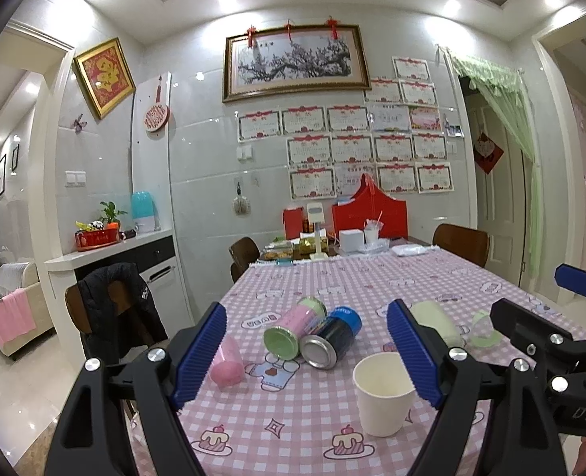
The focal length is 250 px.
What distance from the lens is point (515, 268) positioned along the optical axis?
5.421 feet

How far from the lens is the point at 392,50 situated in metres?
1.262

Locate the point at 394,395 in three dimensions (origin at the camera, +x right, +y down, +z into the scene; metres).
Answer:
(0.118, 0.188, 0.233)

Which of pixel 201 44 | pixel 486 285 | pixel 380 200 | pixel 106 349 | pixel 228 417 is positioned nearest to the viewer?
pixel 228 417

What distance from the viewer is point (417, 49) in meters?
1.240

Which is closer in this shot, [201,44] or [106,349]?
[106,349]

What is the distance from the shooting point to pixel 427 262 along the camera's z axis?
78.4 cm

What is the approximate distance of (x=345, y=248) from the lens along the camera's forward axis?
3.614 ft

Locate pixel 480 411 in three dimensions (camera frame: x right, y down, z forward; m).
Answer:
(0.225, 0.214, 0.176)

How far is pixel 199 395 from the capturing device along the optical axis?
0.291 metres

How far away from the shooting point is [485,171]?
183.7cm

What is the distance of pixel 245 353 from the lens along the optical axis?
15.98 inches

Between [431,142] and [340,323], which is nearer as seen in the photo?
[340,323]

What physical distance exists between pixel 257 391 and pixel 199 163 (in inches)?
58.77

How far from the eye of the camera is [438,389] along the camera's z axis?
0.191 ft

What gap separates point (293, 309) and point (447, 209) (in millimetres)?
1467

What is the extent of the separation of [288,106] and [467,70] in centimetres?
143.2

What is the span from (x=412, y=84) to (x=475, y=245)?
118.1 cm

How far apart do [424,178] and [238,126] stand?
1243 mm

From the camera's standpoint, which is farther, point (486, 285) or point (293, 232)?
point (293, 232)

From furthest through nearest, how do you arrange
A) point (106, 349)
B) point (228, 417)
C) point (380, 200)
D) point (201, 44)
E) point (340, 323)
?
point (201, 44) > point (380, 200) > point (106, 349) > point (340, 323) > point (228, 417)

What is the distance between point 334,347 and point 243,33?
6.371ft

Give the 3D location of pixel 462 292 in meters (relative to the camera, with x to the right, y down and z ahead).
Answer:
(0.429, 0.139, 0.509)
